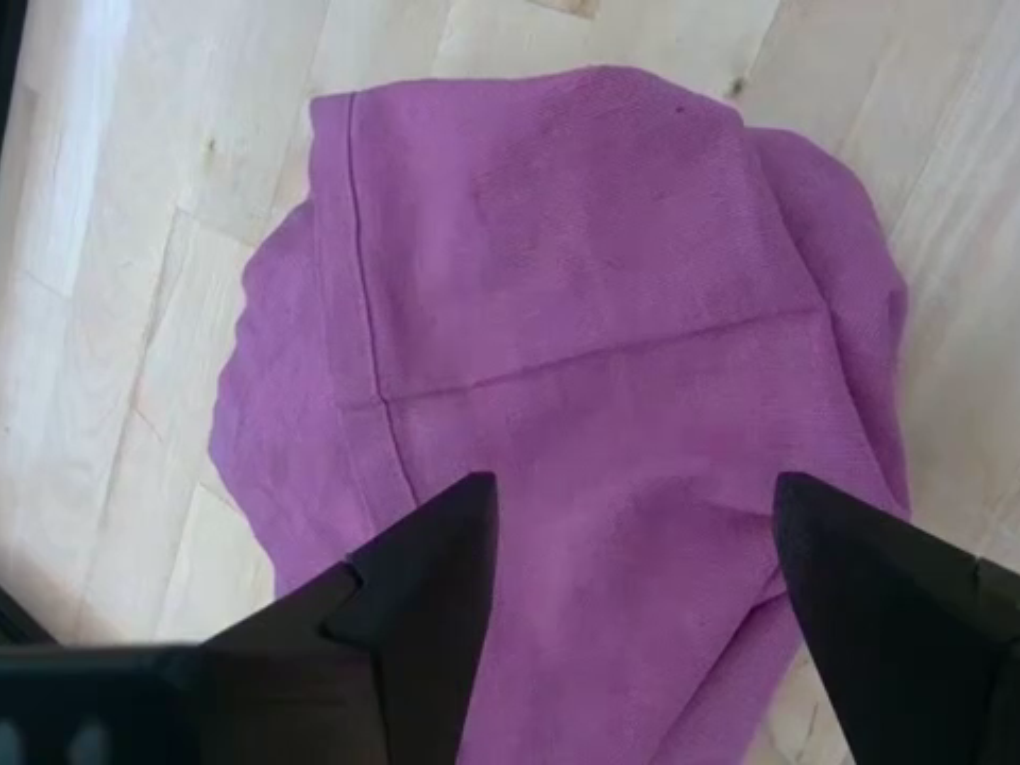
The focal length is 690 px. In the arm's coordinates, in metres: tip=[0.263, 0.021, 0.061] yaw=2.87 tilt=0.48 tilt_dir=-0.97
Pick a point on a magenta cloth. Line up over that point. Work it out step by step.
Magenta cloth: at (576, 287)
Spot straight below the gripper: (706, 463)
Error right in the picture ≈ -0.029 m
Error up in the picture ≈ 0.041 m
Picture right, in the arm's axes = (cos(yaw), sin(yaw)) = (cos(2.87), sin(2.87)) = (-0.963, 0.268)
Picture up, in the arm's axes = (-sin(yaw), cos(yaw)) = (-0.268, -0.963)
Move = error right × picture right + error up × picture up = -0.029 × (-0.963, 0.268) + 0.041 × (-0.268, -0.963) = (0.017, -0.047) m
Target = tip + move = (0.263, 0.021) + (0.017, -0.047) = (0.280, -0.026) m
Distance to move = √(0.017² + (-0.047)²) = 0.050 m
Lined up to begin with (within 0.02 m)? 0.050 ≥ 0.02, so no
